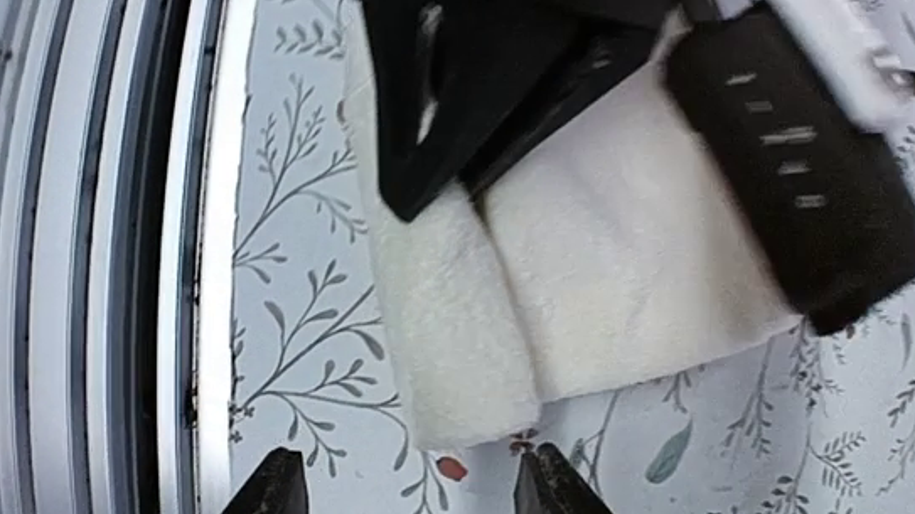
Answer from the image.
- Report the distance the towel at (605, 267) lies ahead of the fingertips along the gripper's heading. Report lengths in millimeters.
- 79 millimetres ahead.
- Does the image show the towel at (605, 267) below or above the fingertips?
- The towel at (605, 267) appears above the fingertips in the image.
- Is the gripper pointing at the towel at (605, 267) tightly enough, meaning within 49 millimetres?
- Nope.
